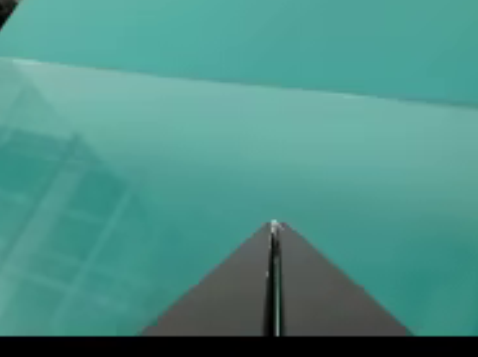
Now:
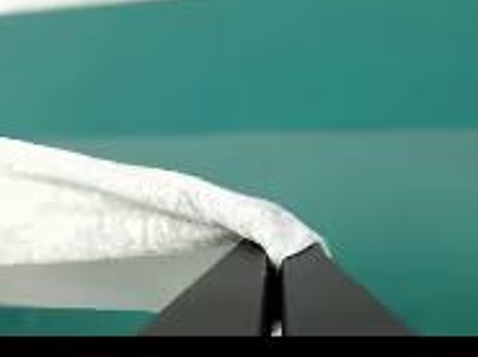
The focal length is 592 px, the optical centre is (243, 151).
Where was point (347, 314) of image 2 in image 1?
on the gripper
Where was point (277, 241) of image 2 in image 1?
moved
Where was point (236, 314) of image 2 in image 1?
on the gripper
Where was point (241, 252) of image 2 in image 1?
on the gripper
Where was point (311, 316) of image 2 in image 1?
on the gripper
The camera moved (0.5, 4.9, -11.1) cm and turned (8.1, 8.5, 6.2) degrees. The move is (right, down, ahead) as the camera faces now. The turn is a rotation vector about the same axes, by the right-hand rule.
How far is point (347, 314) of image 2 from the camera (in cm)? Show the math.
Same point in image 1: it moves with the camera, so can't triangulate
Depth by eye ≈ 10.9 cm
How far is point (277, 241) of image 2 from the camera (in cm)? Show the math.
Same point in image 1: it moved, so can't triangulate
Depth by eye ≈ 14.7 cm
